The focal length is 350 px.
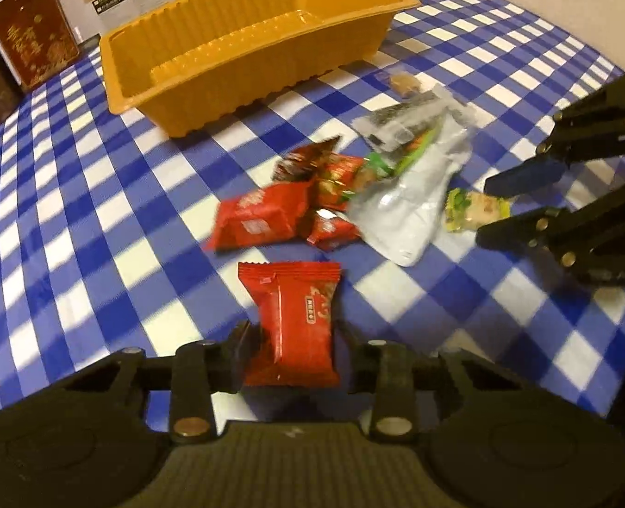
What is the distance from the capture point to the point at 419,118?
216 millimetres

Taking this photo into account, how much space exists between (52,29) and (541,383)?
0.667 m

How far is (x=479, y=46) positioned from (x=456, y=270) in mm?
295

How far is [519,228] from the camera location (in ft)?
0.519

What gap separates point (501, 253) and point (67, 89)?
52.2 cm

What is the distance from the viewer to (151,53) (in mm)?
319

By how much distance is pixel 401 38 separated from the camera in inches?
12.45

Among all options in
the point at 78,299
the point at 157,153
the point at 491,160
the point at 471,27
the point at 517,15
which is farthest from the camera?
the point at 517,15

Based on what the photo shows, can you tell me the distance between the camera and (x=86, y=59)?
38.6 cm

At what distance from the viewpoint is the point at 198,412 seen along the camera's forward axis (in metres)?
0.065

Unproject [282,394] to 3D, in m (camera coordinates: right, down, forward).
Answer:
(-0.014, 0.069, 0.160)

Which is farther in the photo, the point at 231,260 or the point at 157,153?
the point at 157,153

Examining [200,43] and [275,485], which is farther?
[200,43]

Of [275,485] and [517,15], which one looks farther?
[517,15]

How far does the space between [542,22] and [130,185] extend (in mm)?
596

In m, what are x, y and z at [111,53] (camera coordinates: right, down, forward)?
(-0.190, -0.191, 0.247)

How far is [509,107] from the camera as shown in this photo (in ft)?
0.830

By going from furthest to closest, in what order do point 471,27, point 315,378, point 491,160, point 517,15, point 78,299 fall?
1. point 517,15
2. point 471,27
3. point 491,160
4. point 78,299
5. point 315,378

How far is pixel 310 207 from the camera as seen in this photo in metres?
0.192

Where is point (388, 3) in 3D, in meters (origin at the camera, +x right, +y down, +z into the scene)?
(0.075, -0.235, 0.258)

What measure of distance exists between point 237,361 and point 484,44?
41.1 centimetres

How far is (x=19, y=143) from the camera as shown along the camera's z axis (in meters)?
0.294

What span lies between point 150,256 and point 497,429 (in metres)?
0.208
